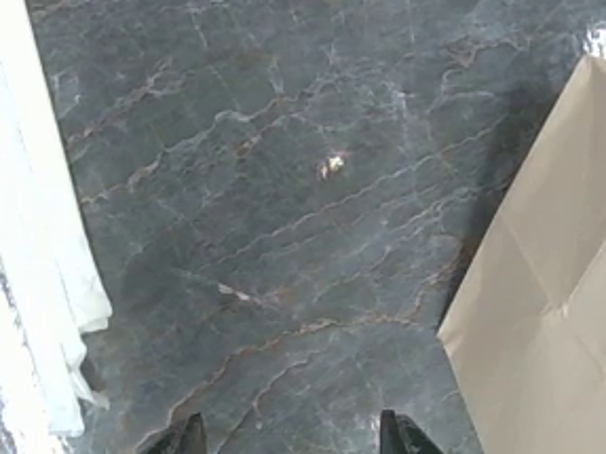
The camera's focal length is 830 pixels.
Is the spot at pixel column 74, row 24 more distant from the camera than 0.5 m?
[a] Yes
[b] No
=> b
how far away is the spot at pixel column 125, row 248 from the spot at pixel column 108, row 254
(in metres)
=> 0.006 m
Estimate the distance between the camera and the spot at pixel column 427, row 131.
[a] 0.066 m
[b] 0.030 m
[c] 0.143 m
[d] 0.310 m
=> d
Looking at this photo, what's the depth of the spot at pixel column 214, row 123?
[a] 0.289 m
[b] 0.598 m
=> a
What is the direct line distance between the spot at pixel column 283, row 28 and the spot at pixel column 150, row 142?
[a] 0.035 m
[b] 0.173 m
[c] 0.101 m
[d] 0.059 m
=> d
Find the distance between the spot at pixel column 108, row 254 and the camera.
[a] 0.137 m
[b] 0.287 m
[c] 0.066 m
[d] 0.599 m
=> b
